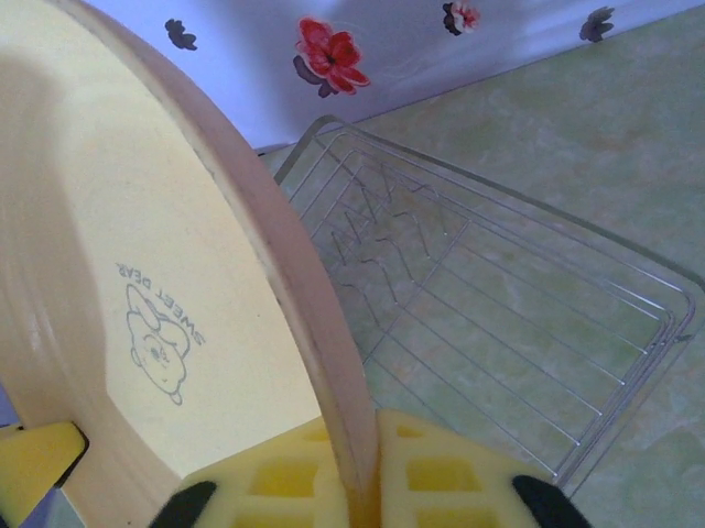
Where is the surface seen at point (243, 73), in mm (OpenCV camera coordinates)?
(-142, -244, 543)

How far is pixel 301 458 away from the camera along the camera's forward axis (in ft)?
0.23

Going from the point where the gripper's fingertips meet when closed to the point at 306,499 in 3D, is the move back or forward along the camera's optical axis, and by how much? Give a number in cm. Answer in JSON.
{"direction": "back", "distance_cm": 3.4}

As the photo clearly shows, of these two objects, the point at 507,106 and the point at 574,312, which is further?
the point at 507,106

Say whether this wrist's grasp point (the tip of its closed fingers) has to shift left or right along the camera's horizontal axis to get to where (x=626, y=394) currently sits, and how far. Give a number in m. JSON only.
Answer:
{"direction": "right", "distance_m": 0.219}

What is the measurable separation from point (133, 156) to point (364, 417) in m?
0.09

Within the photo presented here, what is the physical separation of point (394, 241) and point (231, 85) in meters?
0.30

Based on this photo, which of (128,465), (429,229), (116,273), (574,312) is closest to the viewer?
(116,273)

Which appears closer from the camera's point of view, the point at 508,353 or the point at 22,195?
the point at 22,195

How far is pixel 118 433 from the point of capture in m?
0.18

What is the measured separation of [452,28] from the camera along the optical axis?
46.8 centimetres

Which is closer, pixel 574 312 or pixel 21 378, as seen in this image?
pixel 21 378

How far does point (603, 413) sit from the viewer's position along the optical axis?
13.95 inches

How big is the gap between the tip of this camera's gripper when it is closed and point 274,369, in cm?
2.7

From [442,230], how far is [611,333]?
0.20 meters

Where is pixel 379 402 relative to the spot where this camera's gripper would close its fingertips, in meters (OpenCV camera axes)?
(0.024, 0.109, 0.361)

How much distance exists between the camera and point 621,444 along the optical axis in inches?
13.46

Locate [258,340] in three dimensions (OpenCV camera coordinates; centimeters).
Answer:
(-2.4, 1.9, 10.6)

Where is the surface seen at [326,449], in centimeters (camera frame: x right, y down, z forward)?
(-0.5, 3.1, 7.3)

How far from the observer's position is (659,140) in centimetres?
40.6

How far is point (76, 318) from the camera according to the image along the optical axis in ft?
0.55

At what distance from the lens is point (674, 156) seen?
39.4 centimetres

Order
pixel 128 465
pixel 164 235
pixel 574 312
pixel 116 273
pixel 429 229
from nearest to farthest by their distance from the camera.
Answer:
pixel 164 235 < pixel 116 273 < pixel 128 465 < pixel 574 312 < pixel 429 229

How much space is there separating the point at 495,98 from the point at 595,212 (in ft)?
0.63

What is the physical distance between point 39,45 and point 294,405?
107mm

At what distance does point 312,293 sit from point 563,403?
0.38 m

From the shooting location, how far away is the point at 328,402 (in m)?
0.06
